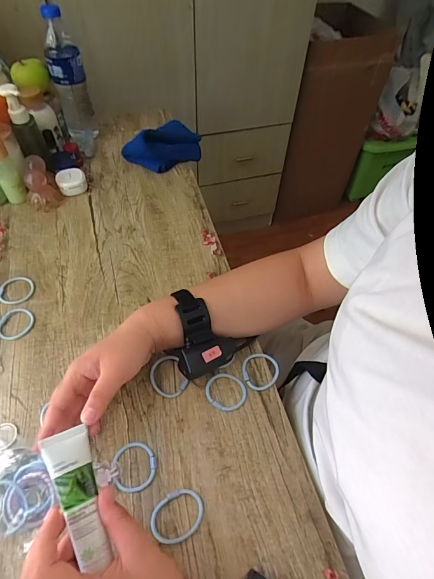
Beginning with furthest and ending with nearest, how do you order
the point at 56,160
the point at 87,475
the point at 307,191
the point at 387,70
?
1. the point at 307,191
2. the point at 387,70
3. the point at 56,160
4. the point at 87,475

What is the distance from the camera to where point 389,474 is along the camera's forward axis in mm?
235

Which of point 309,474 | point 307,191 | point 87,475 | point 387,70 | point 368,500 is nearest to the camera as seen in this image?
point 368,500

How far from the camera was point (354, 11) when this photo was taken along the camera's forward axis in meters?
1.36

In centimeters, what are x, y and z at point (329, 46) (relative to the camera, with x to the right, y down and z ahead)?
(35.1, -76.2, 110.7)

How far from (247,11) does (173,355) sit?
3.395ft

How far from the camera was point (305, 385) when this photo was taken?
1.471 feet

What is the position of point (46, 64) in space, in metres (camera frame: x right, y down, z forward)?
(-0.315, -0.415, 0.653)

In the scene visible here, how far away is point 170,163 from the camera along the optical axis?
0.71m

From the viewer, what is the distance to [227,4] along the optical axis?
94.2 cm

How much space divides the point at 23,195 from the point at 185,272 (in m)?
0.34

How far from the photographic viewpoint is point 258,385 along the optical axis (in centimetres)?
43.9

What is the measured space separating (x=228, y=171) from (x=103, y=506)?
4.014ft

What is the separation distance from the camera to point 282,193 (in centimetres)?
151.5

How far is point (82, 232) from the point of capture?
59.8 centimetres

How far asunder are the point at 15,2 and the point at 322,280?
0.97 meters

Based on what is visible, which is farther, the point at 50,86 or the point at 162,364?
the point at 50,86

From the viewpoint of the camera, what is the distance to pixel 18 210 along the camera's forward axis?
24.68 inches

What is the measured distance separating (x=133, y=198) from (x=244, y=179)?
82.6 cm

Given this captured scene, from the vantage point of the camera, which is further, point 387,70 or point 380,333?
point 387,70

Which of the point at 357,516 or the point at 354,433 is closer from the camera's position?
the point at 357,516

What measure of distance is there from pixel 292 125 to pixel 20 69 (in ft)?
2.94

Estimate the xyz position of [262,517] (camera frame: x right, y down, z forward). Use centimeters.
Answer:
(4.6, 22.9, 35.5)
